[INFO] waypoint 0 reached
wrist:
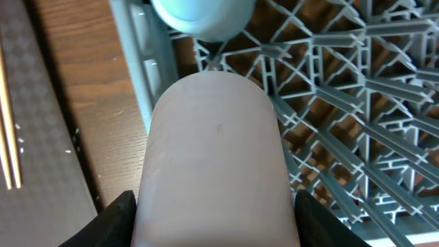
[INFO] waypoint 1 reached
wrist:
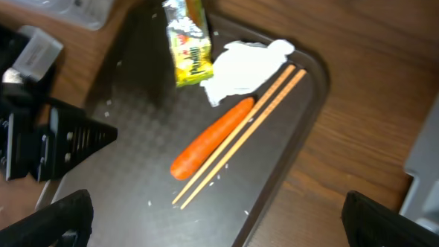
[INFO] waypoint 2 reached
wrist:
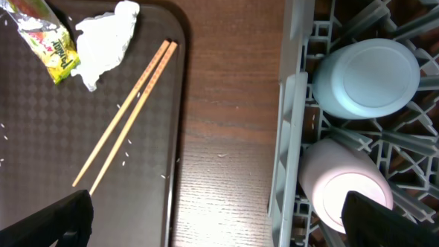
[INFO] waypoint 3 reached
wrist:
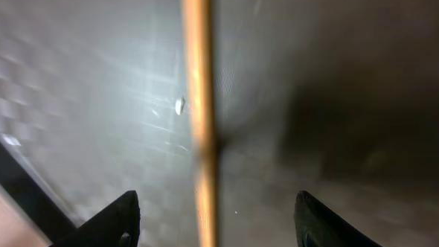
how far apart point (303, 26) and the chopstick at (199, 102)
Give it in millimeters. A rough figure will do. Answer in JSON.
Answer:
{"answer_mm": 52}
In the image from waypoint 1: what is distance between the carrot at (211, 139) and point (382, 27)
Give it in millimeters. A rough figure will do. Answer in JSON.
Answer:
{"answer_mm": 248}
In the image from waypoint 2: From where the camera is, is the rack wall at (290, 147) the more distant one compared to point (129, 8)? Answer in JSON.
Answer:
{"answer": false}
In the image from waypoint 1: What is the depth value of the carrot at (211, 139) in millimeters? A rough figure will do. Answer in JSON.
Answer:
{"answer_mm": 306}
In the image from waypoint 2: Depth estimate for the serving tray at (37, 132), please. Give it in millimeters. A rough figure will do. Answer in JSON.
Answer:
{"answer_mm": 343}
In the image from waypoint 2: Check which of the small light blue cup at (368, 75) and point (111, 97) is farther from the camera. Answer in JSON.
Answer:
{"answer": "point (111, 97)"}
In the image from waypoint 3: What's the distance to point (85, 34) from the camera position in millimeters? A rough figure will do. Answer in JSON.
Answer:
{"answer_mm": 110}
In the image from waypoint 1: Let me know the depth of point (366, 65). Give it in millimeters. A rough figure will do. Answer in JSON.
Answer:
{"answer_mm": 290}
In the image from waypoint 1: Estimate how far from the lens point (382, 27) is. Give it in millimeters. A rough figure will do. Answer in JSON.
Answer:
{"answer_mm": 288}
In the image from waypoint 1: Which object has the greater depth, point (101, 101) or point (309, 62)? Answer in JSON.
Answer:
{"answer": "point (101, 101)"}
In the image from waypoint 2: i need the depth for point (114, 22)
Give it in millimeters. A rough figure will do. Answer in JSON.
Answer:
{"answer_mm": 283}
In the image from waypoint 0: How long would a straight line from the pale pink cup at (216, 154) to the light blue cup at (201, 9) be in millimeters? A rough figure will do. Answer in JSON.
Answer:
{"answer_mm": 109}
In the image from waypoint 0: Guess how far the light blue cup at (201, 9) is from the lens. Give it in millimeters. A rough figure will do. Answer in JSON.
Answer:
{"answer_mm": 152}
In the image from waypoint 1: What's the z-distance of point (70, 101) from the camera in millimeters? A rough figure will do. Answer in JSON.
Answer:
{"answer_mm": 384}
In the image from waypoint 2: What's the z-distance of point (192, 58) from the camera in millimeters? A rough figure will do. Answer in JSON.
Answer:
{"answer_mm": 298}
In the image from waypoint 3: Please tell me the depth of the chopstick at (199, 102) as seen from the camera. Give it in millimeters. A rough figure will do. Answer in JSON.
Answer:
{"answer_mm": 108}
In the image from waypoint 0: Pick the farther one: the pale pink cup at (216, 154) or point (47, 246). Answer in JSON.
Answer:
{"answer": "point (47, 246)"}
